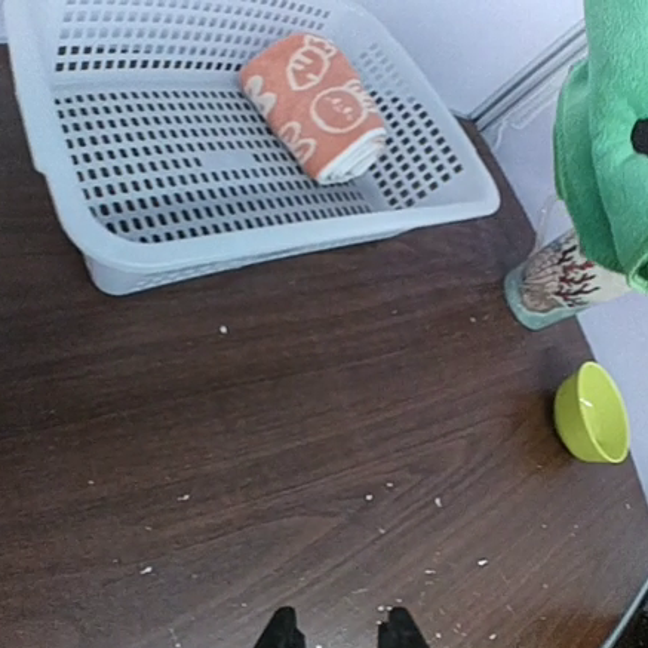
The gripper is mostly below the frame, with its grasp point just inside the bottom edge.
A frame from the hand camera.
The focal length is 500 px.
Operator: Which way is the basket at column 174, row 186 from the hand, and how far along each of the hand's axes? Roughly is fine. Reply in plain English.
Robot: To bring the fingertips to the basket, the gripper must move 12 centimetres to the left, 7 centimetres up and 29 centimetres forward.
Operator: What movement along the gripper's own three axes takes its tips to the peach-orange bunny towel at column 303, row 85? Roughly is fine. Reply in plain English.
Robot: For the tool tip to get to the peach-orange bunny towel at column 303, row 85, move it 3 centimetres to the left, 15 centimetres up and 38 centimetres forward.
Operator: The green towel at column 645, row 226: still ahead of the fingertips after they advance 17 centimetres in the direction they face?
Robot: nope
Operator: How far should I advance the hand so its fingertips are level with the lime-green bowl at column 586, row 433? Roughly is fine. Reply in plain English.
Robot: The approach depth from the fingertips to the lime-green bowl is about 32 centimetres.
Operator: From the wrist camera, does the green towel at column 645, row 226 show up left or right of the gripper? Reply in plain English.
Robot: To line up with the green towel at column 645, row 226, the gripper must shift right.
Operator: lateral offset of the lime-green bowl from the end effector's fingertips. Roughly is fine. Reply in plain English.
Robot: Relative to the jaws, the side-to-side position of the lime-green bowl is 24 centimetres to the right.
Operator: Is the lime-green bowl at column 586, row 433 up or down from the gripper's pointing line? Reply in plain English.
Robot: For pointing at the lime-green bowl at column 586, row 433, the required vertical shift in the gripper's own frame is down.
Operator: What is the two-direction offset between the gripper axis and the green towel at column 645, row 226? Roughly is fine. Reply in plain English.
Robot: The in-plane displacement from the gripper axis to the green towel at column 645, row 226 amounts to 13 centimetres to the right and 7 centimetres up.
